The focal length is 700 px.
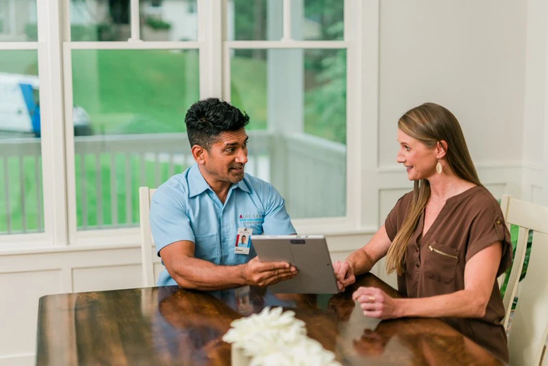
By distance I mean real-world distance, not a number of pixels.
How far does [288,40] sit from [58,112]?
45.4 inches

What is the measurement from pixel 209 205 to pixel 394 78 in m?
1.49

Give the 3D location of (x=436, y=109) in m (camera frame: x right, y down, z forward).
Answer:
(0.50, -0.22, 2.14)

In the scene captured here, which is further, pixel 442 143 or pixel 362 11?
pixel 362 11

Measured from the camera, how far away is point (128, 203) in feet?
11.1

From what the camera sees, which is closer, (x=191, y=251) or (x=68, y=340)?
(x=68, y=340)

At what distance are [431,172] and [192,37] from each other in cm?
162

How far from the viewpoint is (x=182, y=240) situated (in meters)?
2.30

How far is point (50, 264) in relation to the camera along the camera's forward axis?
322 cm

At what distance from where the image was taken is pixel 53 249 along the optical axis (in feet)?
10.5

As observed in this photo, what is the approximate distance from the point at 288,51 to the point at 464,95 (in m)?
0.95

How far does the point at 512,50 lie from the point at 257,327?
288 centimetres

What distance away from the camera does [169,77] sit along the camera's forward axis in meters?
3.37

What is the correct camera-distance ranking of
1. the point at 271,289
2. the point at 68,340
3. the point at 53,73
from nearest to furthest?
the point at 68,340, the point at 271,289, the point at 53,73

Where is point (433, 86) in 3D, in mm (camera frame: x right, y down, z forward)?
(814, -492, 3582)

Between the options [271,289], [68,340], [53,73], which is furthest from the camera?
[53,73]

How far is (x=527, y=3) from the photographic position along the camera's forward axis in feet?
12.0

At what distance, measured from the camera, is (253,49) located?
3441mm

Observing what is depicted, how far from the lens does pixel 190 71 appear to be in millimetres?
3381

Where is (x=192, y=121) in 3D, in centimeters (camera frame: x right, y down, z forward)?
(-28, -21, 246)

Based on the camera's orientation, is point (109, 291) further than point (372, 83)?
No

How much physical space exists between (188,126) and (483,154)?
1.87 metres

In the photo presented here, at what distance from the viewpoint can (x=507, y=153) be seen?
3734 millimetres
